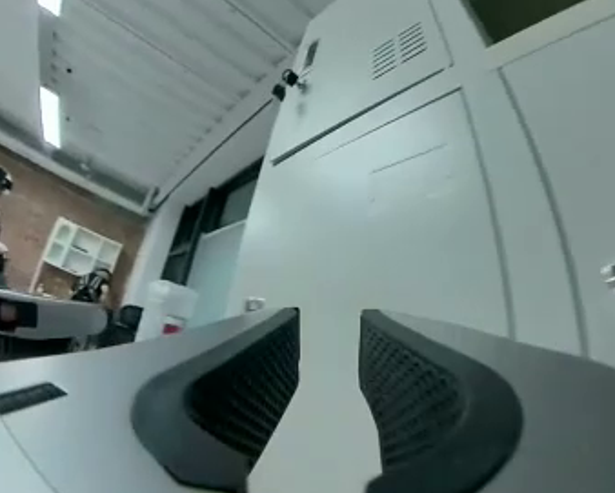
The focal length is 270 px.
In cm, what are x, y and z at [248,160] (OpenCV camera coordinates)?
(-57.5, -79.3, 251.1)

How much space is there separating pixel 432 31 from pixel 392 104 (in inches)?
3.71

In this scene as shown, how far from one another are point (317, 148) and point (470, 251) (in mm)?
205

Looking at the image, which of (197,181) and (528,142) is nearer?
(528,142)

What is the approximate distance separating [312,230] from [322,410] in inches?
5.61

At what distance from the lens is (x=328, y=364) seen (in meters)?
0.190

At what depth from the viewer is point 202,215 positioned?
3136mm

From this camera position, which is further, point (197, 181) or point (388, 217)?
point (197, 181)

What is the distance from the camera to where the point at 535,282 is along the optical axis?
0.349 ft

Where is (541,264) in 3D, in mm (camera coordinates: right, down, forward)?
(108, 14, 106)

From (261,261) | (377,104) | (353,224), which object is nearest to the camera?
(353,224)

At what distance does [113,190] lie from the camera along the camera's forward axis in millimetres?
3850

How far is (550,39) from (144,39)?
249.8 cm

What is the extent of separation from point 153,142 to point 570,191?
3642 mm

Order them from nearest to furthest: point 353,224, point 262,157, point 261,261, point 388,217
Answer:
point 388,217 < point 353,224 < point 261,261 < point 262,157

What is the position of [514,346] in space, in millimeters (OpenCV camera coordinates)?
(57, 32, 68)

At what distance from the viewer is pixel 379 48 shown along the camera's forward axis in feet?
0.848

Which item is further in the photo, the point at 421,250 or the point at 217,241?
the point at 217,241

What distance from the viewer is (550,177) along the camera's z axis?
108 millimetres

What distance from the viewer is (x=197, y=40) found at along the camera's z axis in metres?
1.583

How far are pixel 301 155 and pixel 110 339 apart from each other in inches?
90.58

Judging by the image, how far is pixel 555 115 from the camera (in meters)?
0.107

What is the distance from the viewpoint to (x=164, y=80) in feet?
6.509
